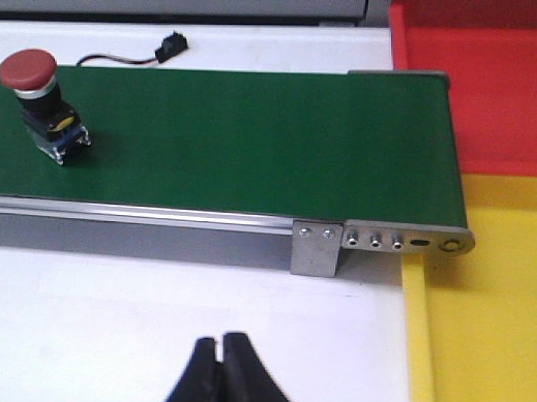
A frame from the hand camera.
left or right: which way does the red button go to reach the yellow tray @ (479, 305)?
right
Toward the red button, does the yellow tray @ (479, 305) need to move up or down in the image?
up
